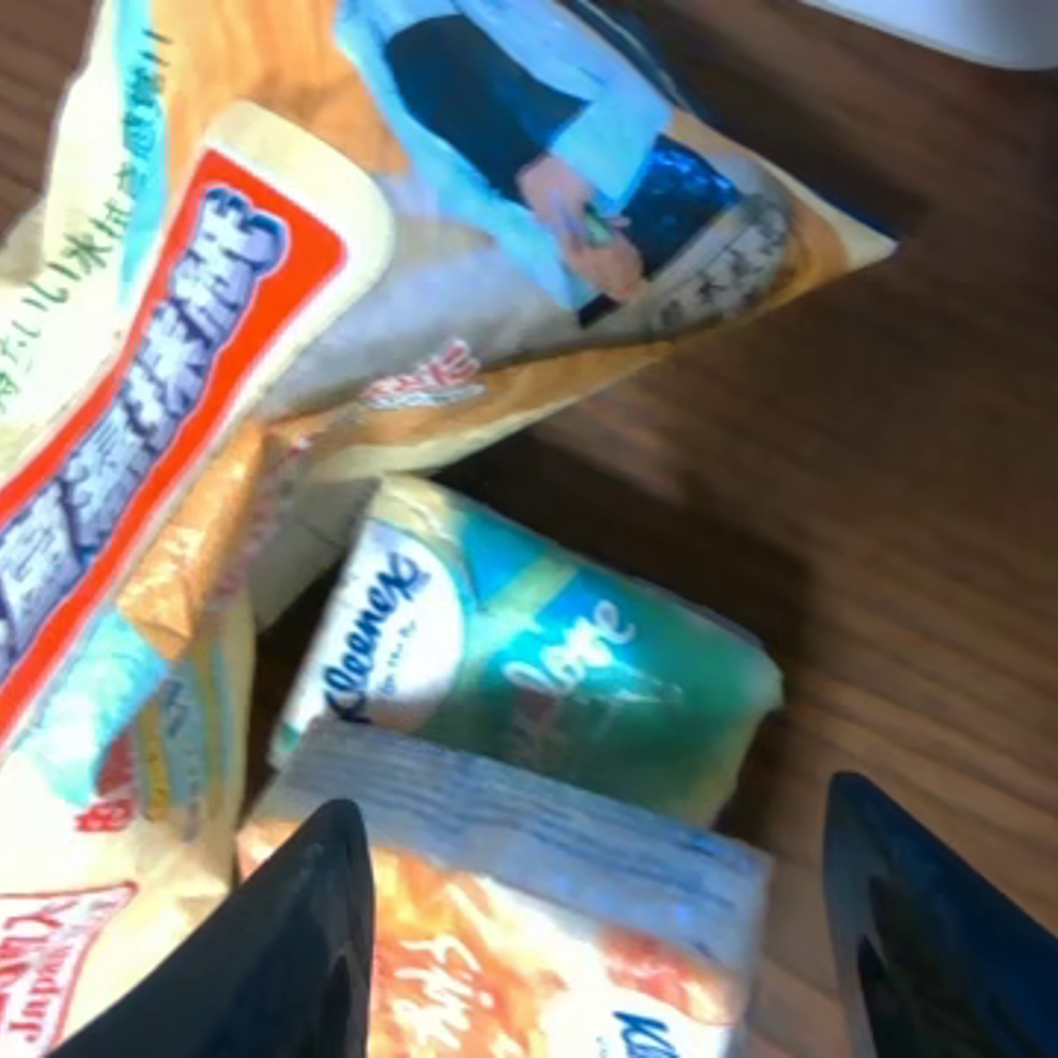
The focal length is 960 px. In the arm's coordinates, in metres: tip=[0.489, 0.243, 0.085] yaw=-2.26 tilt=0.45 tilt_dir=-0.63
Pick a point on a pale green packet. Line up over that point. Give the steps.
Pale green packet: pixel (506, 650)
Spot straight below the gripper: (584, 750)
Gap right in the picture: about -0.013 m
Gap up in the picture: about 0.017 m
Picture right, in the arm's axes = (cos(yaw), sin(yaw)) = (cos(-2.26), sin(-2.26)) = (-0.636, -0.772)
Picture up, in the arm's axes = (-sin(yaw), cos(yaw)) = (0.772, -0.636)
Move = gap right * picture right + gap up * picture up = -0.013 * (-0.636, -0.772) + 0.017 * (0.772, -0.636) = (0.021, -0.001) m
Goal = tip + move = (0.489, 0.243) + (0.021, -0.001) = (0.510, 0.242) m
Length of the move = sqrt(0.021^2 + (-0.001)^2) = 0.021 m
Lined up already (within 0.02 m)? 0.021 >= 0.02, so no
